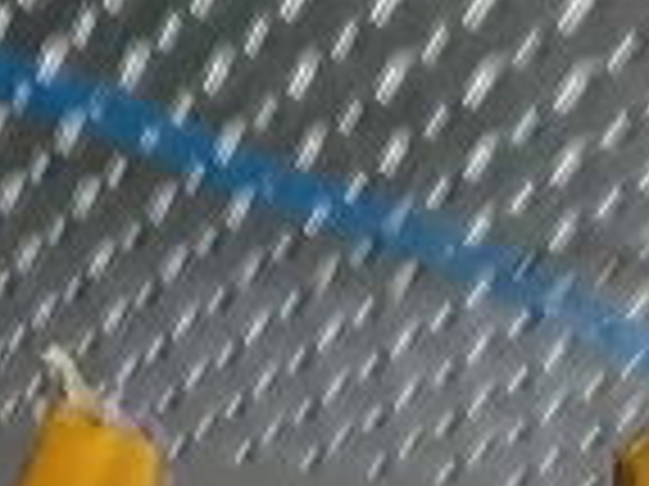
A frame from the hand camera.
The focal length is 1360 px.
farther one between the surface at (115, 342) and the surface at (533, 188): the surface at (115, 342)
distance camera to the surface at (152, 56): 310 mm
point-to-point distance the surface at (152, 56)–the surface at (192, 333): 88 mm
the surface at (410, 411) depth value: 372 mm
